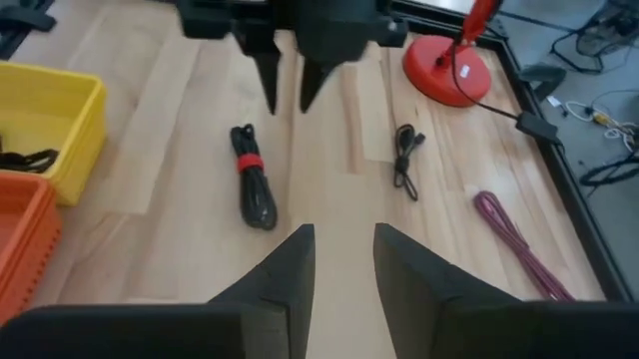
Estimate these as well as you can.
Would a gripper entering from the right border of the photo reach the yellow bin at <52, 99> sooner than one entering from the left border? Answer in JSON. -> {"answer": "no"}
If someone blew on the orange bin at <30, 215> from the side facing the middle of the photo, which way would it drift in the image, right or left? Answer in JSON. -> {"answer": "left"}
